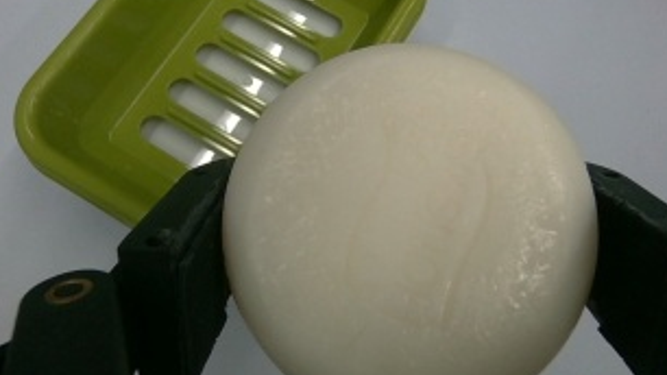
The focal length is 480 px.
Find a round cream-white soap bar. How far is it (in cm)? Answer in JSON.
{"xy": [410, 232], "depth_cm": 7.4}
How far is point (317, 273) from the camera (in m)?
0.073
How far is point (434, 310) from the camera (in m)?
0.071
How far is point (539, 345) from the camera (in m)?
0.072
